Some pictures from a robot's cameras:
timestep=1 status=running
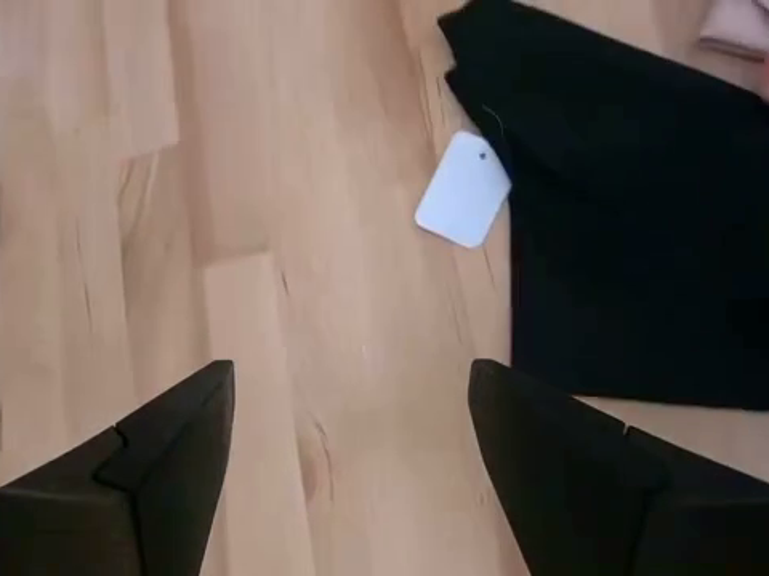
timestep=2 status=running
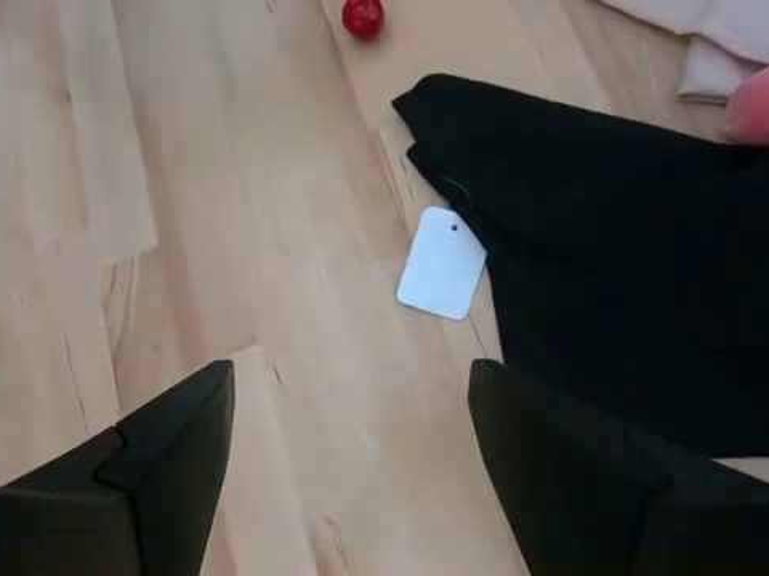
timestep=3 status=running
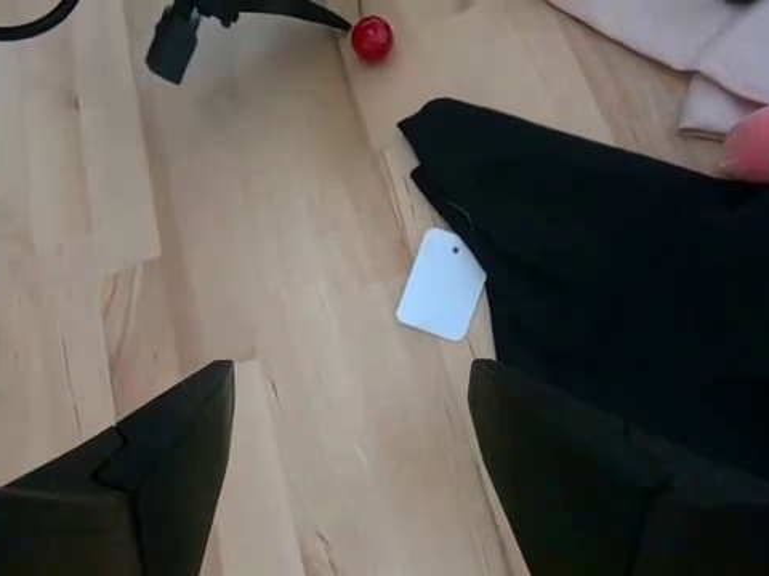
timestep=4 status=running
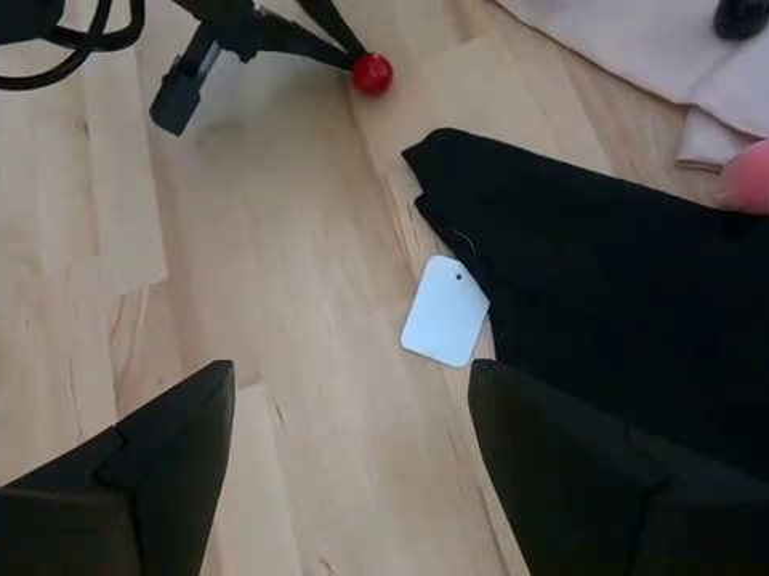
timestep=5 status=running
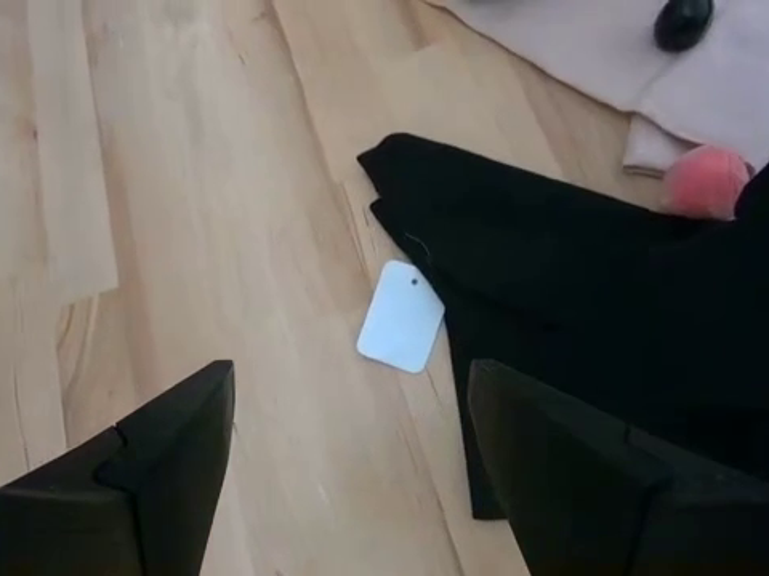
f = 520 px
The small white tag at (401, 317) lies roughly 0.16 metres from the fingertips.
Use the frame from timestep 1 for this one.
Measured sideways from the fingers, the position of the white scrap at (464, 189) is 0.06 metres to the right.
